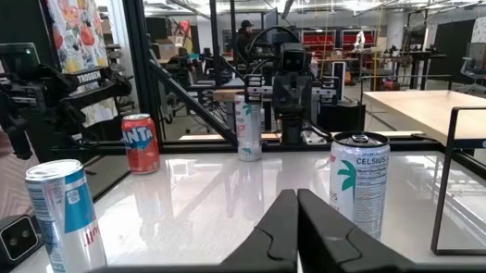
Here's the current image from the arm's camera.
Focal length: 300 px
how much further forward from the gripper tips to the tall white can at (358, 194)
Approx. 15.9 cm.
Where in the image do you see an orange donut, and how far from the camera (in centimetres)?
Not in view.
